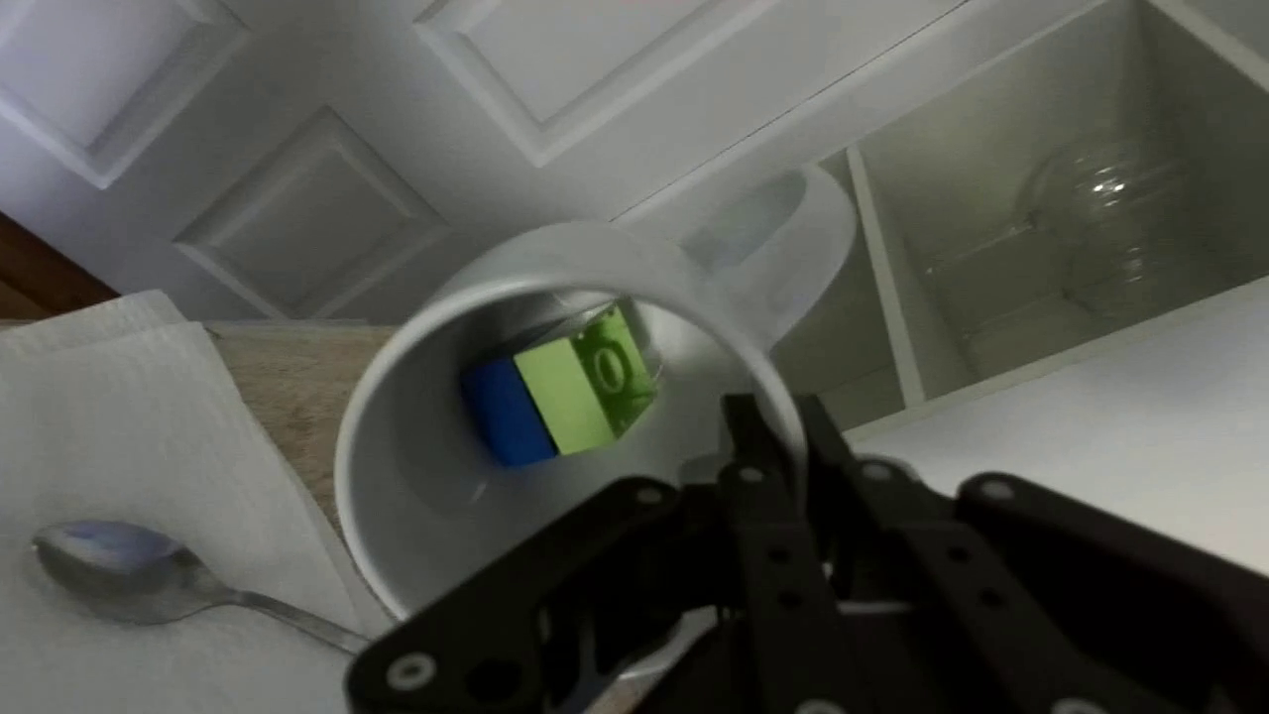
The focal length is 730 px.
the blue block at <496, 393> length	3 cm.
distance from camera to the handle	26 cm.
the green block at <583, 373> z-depth	20 cm.
the blue block at <496, 393> → the green block at <583, 373> length	3 cm.
